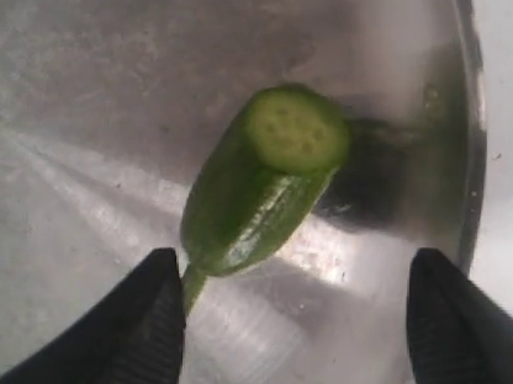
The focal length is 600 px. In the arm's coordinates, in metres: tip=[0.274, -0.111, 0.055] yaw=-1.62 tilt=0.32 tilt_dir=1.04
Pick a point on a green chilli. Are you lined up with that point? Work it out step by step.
Green chilli: pixel (266, 177)
Spot straight below the gripper: (331, 233)
Offset right in the image ≈ -0.012 m
Offset up in the image ≈ 0.017 m
Image right, in the arm's axes = (cos(yaw), sin(yaw)) = (cos(-1.62), sin(-1.62)) = (-0.049, -0.999)
Image up, in the arm's axes = (-sin(yaw), cos(yaw)) = (0.999, -0.049)
Move = offset right × image right + offset up × image up = -0.012 × (-0.049, -0.999) + 0.017 × (0.999, -0.049) = (0.018, 0.011) m
Goal = tip + move = (0.274, -0.111) + (0.018, 0.011) = (0.292, -0.100) m
Length of the move = √(0.018² + 0.011²) = 0.021 m
Lined up (within 0.02 m)? 0.021 ≥ 0.02, so no
